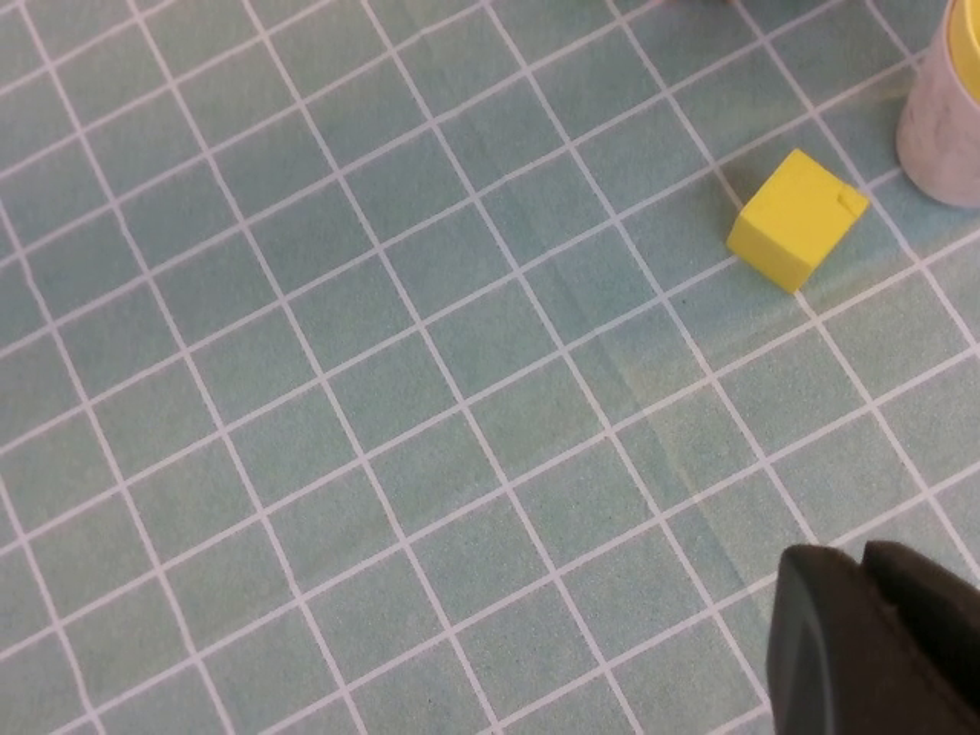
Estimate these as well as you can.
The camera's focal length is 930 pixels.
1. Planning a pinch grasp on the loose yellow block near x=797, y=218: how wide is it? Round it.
0.05 m.
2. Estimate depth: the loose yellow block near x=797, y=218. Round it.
0.36 m.
